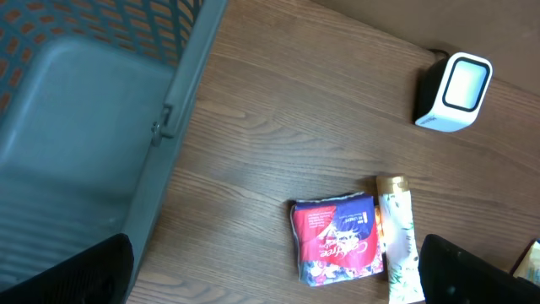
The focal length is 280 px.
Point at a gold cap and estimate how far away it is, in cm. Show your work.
Pixel: (392, 184)
Opposite edges: (377, 185), (407, 182)
Size in pixels = sqrt((407 - 377)^2 + (185 - 182)^2) = 30 px
Actual size ≈ 4.7 cm
Depth = focal length * actual size / size in pixels = 280 * 4.7 / 30 = 43.9 cm
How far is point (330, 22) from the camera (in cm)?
52.2
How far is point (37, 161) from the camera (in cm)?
37.9
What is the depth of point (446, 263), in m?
0.08
